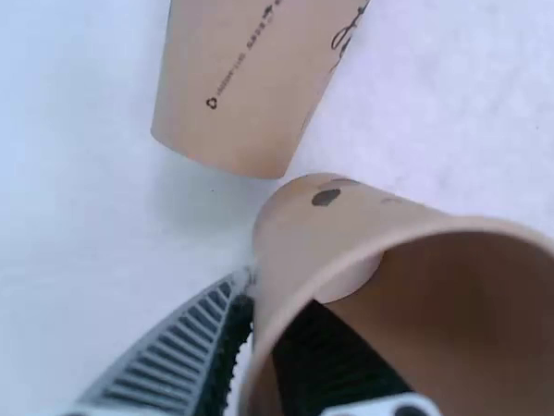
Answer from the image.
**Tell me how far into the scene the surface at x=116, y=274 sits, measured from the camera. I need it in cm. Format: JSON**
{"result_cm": 20.5}

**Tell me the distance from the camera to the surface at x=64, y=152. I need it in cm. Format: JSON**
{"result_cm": 19.8}

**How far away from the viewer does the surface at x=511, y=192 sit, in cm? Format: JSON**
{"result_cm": 18.4}

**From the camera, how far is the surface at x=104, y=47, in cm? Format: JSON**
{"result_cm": 18.6}

